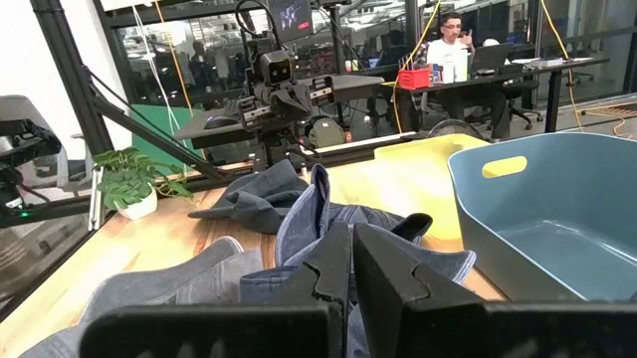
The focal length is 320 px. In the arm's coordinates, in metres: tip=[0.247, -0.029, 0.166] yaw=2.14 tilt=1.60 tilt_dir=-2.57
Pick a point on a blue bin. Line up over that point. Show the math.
Blue bin: at (547, 215)
Going straight down, the gripper lands: below the image
Error right in the image ≈ 0.251 m
Error up in the image ≈ 0.275 m
Image right, in the arm's axes = (cos(yaw), sin(yaw)) = (cos(2.14), sin(2.14)) = (-0.539, 0.842)
Image up, in the arm's axes = (-sin(yaw), cos(yaw)) = (-0.842, -0.539)
Move = error right * image right + error up * image up = 0.251 * (-0.539, 0.842) + 0.275 * (-0.842, -0.539) = (-0.367, 0.063) m
Goal = tip + move = (0.247, -0.029) + (-0.367, 0.063) = (-0.120, 0.034) m
Length of the move = sqrt((-0.367)^2 + 0.063^2) = 0.372 m
Lined up before the move (within 0.02 m)? 0.372 >= 0.02, so no
